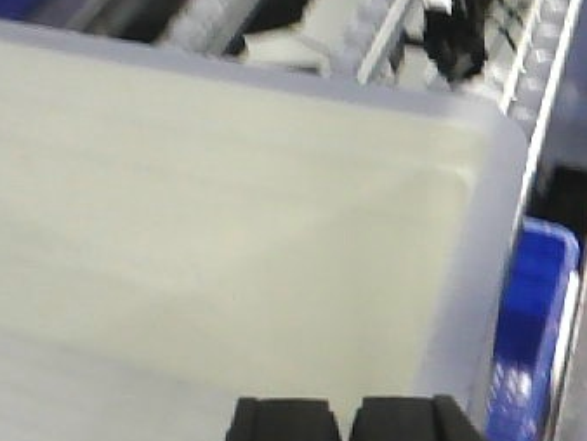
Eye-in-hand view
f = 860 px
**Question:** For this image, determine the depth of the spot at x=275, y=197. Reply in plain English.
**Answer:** Close to 35.4 centimetres.

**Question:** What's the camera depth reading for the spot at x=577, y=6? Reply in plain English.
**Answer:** That's 71.9 centimetres.

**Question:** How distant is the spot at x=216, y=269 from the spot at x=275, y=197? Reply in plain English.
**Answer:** ~6.6 centimetres

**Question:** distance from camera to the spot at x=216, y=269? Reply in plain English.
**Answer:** Approximately 40.3 centimetres.

